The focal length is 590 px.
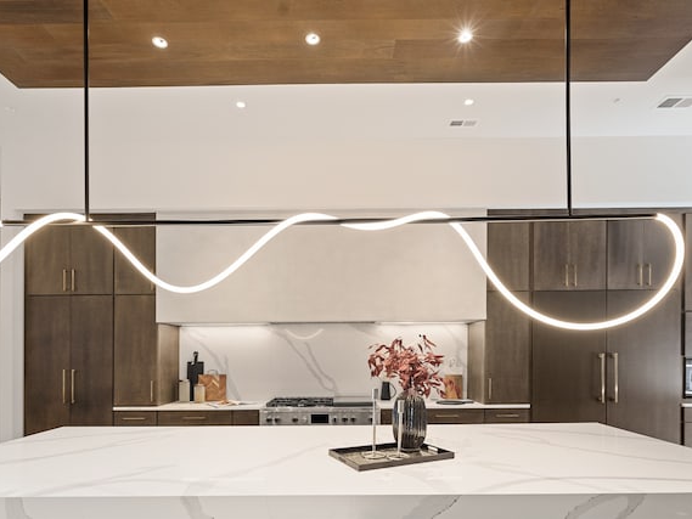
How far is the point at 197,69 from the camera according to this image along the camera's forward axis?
2835 mm

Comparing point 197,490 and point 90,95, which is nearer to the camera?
point 197,490

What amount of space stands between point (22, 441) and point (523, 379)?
3346 mm

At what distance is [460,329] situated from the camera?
4.96 m

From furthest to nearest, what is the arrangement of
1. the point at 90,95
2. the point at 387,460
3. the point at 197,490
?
the point at 90,95 > the point at 387,460 > the point at 197,490

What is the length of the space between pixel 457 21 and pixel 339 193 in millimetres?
2248

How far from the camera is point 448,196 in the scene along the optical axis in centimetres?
454

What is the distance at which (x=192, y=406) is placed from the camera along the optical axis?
4.49m

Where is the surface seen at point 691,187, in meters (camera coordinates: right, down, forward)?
(2.68, -0.56, 4.58)

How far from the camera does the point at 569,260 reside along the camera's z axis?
4.51 m

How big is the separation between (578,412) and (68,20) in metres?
4.12

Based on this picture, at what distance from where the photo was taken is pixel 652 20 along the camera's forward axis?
2365 millimetres

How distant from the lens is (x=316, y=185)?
4.53 metres

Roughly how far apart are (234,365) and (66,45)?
10.0 ft

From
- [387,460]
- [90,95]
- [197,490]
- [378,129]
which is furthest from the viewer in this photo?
[378,129]

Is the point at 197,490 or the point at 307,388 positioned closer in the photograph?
the point at 197,490

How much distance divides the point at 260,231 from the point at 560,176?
2345 mm

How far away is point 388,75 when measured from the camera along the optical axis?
2.88 meters

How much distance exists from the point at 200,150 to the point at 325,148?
0.97 meters

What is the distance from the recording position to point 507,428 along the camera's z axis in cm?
284

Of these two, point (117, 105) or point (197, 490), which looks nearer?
point (197, 490)

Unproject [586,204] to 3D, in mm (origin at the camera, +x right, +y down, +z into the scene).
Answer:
(1857, -422, 4553)

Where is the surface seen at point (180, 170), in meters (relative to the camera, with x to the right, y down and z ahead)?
(-1.27, -0.68, 4.55)
